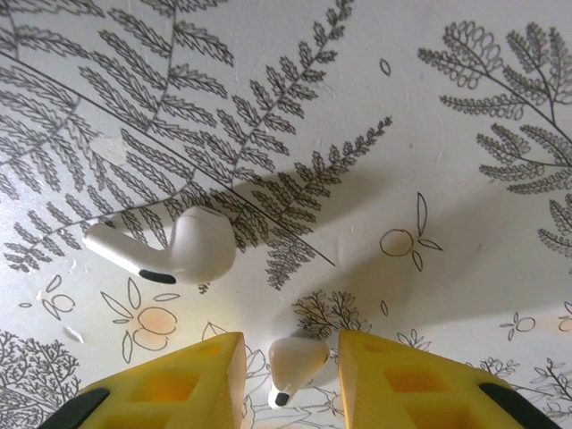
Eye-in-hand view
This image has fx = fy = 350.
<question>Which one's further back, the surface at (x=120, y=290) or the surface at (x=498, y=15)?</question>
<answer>The surface at (x=120, y=290)</answer>
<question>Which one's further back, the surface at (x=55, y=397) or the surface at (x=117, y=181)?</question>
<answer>The surface at (x=55, y=397)</answer>
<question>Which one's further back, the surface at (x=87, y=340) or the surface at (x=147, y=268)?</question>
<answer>The surface at (x=87, y=340)</answer>
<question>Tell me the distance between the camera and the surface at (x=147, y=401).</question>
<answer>2.5 inches</answer>
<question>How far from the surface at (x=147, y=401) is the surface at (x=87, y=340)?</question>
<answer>1.8 inches</answer>
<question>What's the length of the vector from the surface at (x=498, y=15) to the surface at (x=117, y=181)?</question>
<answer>3.2 inches</answer>
